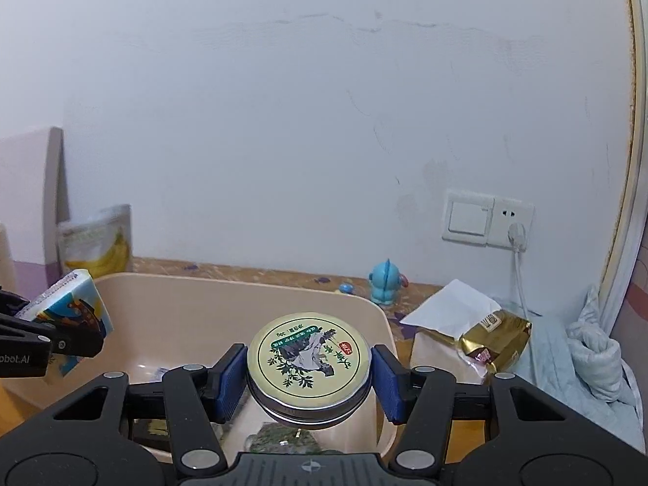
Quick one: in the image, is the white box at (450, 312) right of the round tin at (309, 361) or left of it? Right.
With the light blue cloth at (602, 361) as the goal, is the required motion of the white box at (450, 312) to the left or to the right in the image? Right.
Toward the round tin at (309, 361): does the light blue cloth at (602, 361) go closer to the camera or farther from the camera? Closer.
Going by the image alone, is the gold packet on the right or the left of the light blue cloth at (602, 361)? Left.
